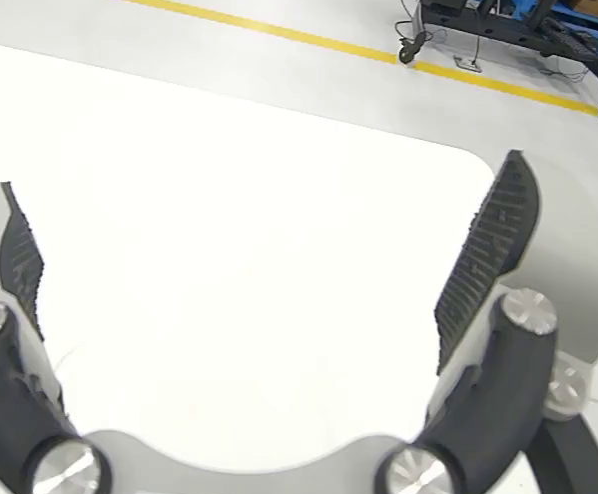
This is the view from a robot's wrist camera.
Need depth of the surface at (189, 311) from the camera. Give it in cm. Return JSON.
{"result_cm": 32.6}

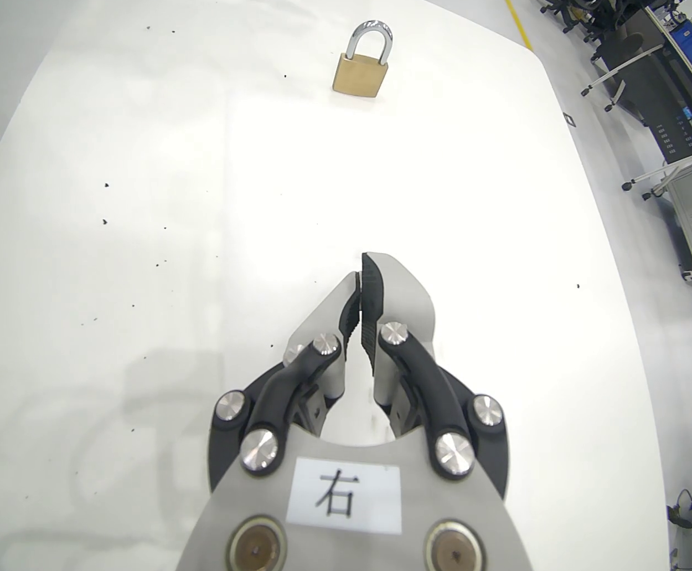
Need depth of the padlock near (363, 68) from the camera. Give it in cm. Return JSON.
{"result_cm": 22.2}

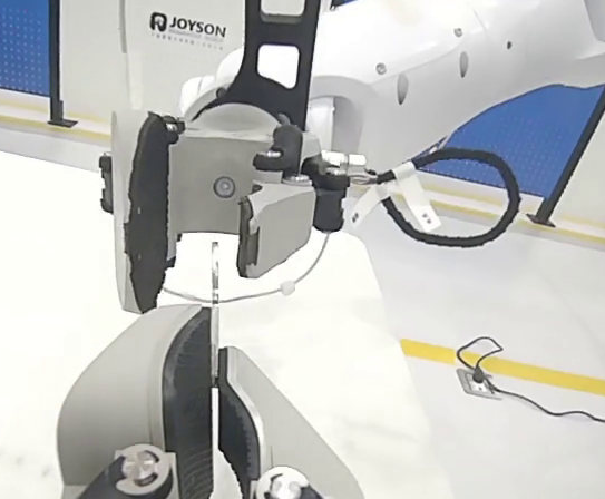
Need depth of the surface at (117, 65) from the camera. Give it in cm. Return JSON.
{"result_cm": 301.1}

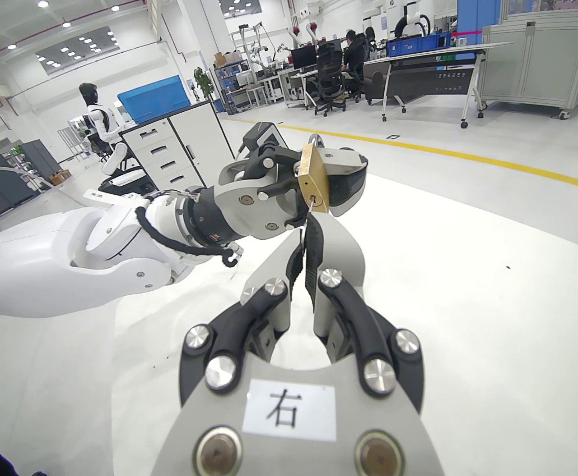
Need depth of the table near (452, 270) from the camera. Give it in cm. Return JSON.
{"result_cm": 27.0}

